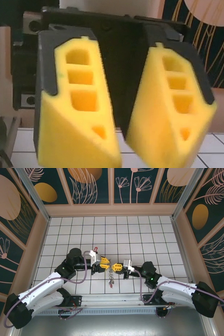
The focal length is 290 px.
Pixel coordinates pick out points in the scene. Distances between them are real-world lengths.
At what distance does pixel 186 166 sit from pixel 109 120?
0.034m

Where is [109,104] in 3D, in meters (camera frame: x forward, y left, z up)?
(0.109, 0.001, -0.008)

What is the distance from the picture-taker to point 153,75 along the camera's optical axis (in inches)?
5.17

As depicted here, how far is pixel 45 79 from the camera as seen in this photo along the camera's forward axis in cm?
10.8

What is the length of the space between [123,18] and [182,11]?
60.3 cm

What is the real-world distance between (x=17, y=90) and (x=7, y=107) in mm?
571

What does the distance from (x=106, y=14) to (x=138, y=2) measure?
0.023 m

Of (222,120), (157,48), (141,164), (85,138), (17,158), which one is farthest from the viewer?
(222,120)

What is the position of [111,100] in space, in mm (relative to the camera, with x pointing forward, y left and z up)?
(172, 0, -10)

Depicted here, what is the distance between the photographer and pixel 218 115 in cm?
82.0

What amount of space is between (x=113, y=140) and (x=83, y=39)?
54mm

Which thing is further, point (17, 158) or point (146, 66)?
point (17, 158)

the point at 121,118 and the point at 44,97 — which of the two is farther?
the point at 121,118

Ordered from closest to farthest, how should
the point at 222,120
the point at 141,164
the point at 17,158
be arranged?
the point at 17,158, the point at 141,164, the point at 222,120

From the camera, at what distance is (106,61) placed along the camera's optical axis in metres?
0.161

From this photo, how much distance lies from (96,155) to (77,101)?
2.4cm

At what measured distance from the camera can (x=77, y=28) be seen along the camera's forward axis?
0.144 m

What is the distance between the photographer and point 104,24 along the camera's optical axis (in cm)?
15.1

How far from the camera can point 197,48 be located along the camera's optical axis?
0.752 meters

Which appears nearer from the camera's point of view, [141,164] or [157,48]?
[157,48]

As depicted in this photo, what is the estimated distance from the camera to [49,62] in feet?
0.378

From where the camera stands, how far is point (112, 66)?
0.163 metres

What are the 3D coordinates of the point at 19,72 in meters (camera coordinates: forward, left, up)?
(0.157, 0.051, 0.006)
